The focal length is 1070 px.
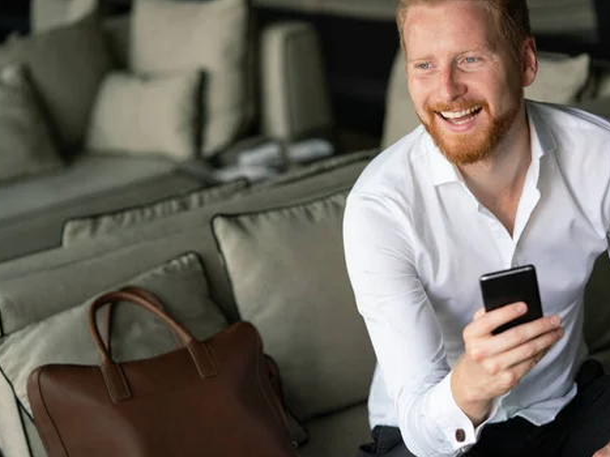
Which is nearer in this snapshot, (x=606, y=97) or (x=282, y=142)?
(x=606, y=97)

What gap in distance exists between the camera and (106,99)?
381cm

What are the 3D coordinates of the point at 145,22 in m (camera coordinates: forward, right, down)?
(3.89, -0.58, -0.75)

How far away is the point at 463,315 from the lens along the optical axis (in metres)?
1.64

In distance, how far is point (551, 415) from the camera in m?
1.69

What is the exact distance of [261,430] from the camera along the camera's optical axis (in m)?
1.73

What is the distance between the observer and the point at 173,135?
3.70 meters

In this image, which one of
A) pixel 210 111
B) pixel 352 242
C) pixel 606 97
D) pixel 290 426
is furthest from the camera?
pixel 210 111

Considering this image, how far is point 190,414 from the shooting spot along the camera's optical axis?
170 centimetres

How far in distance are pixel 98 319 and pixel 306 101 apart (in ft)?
6.89

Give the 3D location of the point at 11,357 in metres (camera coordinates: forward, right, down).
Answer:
(1.81, -0.50, 0.22)

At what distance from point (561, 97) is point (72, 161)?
2.00 m

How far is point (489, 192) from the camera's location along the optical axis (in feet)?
5.41

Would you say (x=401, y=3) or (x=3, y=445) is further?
(x=3, y=445)

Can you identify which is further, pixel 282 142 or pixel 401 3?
pixel 282 142

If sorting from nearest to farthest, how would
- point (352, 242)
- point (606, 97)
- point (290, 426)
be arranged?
point (352, 242)
point (290, 426)
point (606, 97)

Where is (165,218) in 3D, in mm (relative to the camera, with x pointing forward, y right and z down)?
(2103, -275, -19)

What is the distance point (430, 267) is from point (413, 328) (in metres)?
0.12

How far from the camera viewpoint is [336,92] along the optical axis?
504 centimetres

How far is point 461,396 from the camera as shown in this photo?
138cm

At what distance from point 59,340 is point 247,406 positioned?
35cm

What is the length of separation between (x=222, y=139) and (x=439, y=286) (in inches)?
88.4

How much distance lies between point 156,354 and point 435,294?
1.71ft
